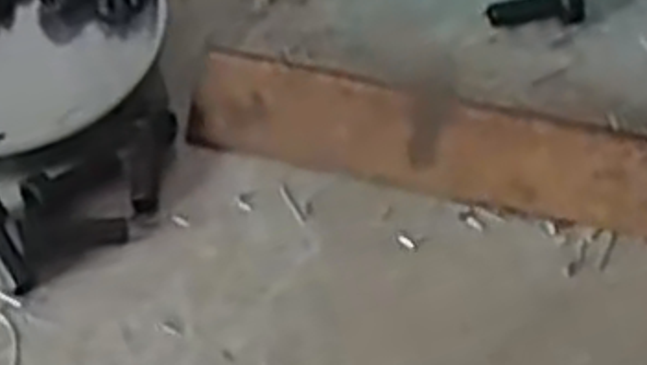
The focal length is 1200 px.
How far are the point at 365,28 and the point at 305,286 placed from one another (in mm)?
132

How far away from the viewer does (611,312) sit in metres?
0.433

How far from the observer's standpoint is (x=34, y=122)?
0.457 meters

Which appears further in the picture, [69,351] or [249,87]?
[249,87]

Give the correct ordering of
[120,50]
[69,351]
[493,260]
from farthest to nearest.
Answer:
[120,50]
[493,260]
[69,351]

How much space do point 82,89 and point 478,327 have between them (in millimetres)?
182

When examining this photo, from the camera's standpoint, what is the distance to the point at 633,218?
17.92 inches

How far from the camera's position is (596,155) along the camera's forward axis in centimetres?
44.8

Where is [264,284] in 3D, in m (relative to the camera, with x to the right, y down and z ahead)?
(-0.021, 0.037, 0.425)

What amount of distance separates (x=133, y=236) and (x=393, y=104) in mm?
110

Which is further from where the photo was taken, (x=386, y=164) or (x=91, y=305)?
(x=386, y=164)

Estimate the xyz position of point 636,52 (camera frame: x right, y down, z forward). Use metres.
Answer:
(0.130, -0.054, 0.516)

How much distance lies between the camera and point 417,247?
0.442 meters

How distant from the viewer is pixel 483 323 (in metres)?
0.424

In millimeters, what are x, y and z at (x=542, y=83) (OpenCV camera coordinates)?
(89, -40, 501)

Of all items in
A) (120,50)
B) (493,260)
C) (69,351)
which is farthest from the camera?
(120,50)

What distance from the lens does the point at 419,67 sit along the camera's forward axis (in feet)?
1.632

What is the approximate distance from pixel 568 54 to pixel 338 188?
0.124 metres

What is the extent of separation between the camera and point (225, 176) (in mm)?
455

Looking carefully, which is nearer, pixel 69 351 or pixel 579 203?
pixel 69 351

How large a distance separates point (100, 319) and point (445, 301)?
122 millimetres

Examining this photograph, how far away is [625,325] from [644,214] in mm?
47

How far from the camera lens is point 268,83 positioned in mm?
456
